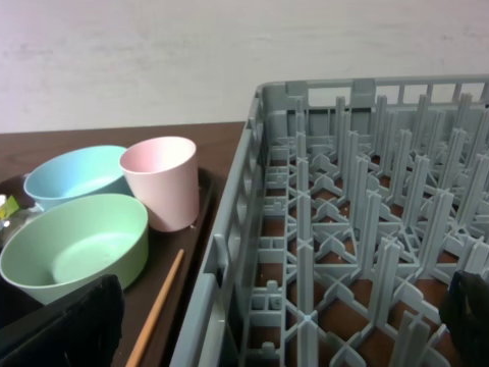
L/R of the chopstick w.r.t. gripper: Left.
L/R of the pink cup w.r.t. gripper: Left.
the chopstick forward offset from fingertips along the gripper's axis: 12 cm.
